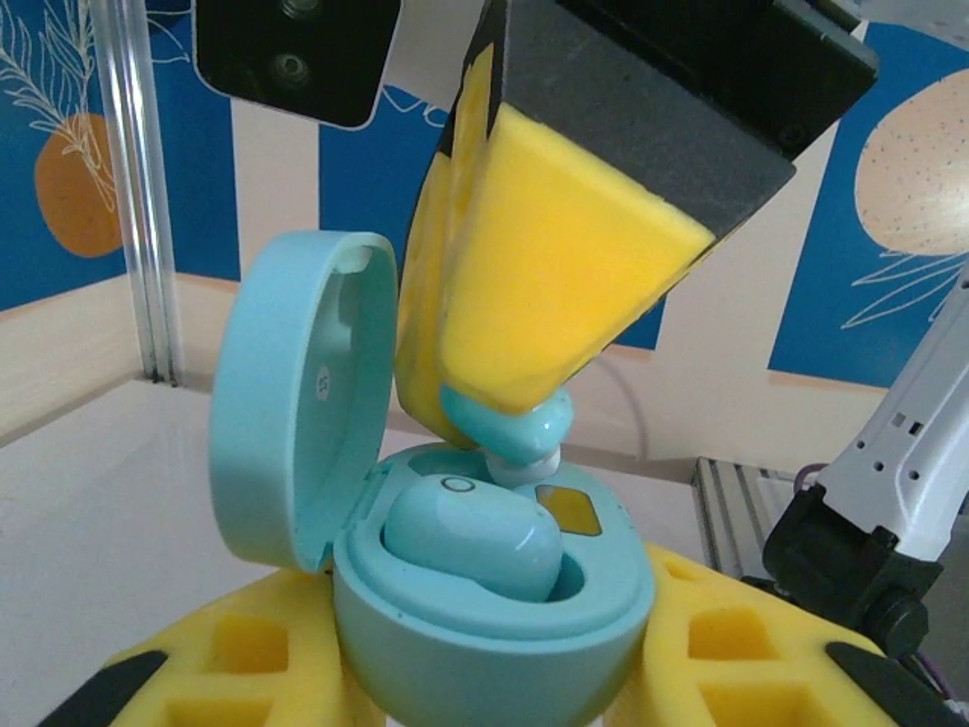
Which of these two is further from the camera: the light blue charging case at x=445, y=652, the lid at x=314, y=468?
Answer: lid
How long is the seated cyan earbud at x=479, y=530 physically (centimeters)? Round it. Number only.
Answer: 2
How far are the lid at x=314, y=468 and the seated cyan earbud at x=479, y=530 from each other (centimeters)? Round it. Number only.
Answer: 3
